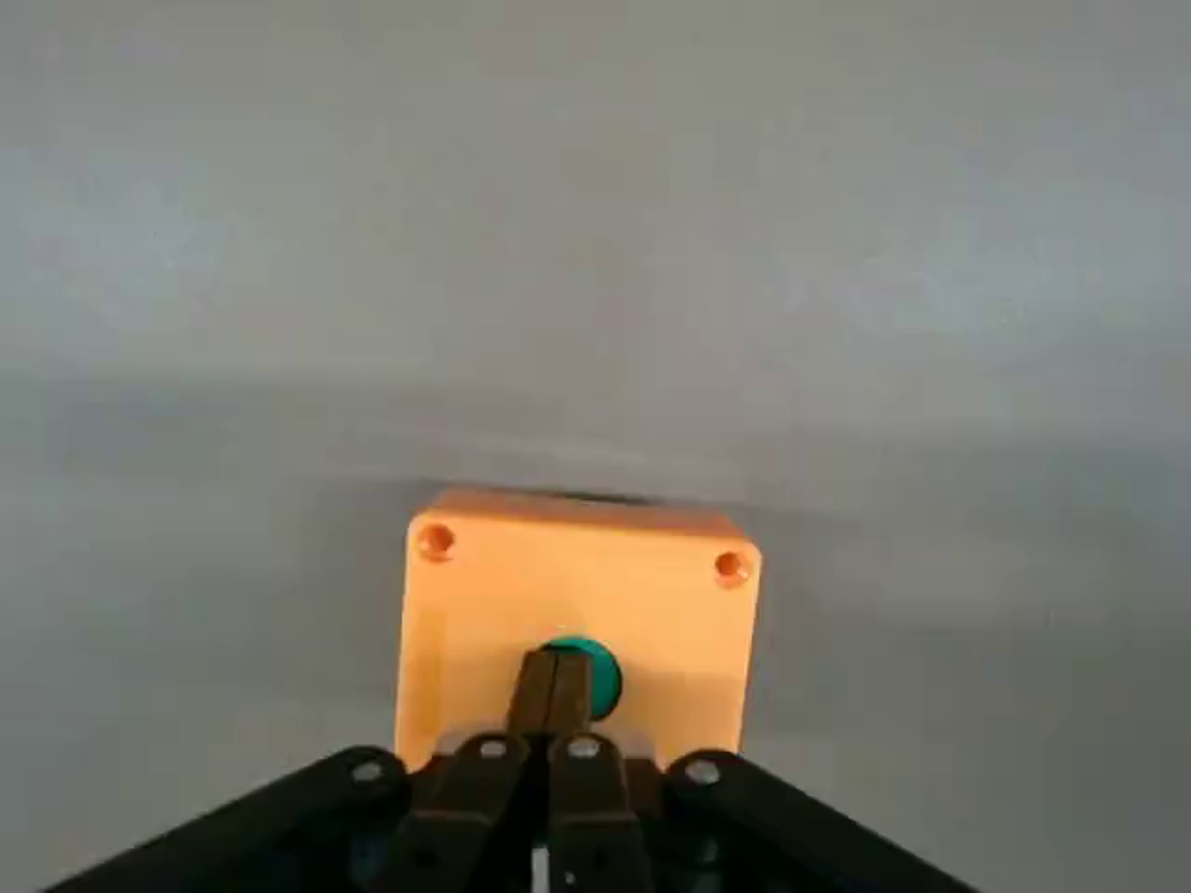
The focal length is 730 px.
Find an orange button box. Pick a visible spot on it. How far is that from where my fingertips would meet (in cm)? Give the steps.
Where the fingertips would meet: at (560, 691), depth ≈ 15.6 cm
Orange button box: at (579, 586), depth ≈ 16.9 cm
Forward = object depth - fingertip depth = 16.9 - 15.6 = 1.3 cm
Right of the fingertips ≈ 0.4 cm
Down from the fingertips ≈ -2.0 cm
Total distance = sqrt(forward^2 + right^2 + down^2) = sqrt(1.3^2 + 0.4^2 + (-2.0)^2) = 2.4 cm
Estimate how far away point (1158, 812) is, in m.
0.25
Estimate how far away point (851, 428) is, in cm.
23.4
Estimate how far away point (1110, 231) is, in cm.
22.7
